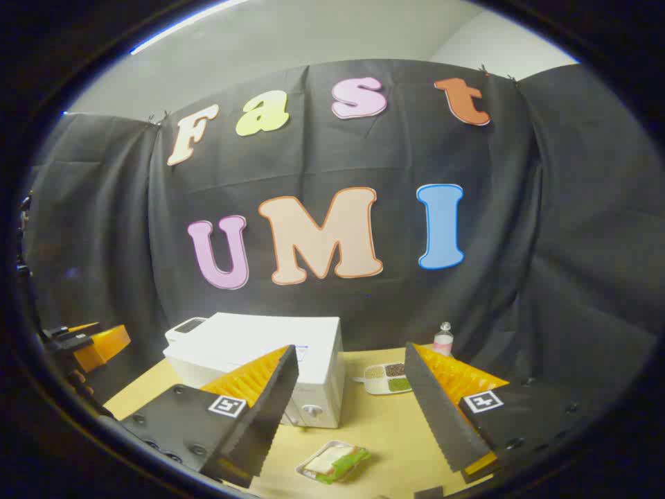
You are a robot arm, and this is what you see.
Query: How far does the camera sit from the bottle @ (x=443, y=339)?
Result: Maybe 22.1 in.
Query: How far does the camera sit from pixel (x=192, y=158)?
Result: Maybe 26.3 in.
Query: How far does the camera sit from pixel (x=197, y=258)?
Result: Maybe 29.4 in.
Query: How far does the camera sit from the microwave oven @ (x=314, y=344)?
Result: Maybe 18.7 in.
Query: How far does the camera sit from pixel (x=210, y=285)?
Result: Maybe 30.0 in.
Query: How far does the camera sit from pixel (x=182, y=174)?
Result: Maybe 26.9 in.
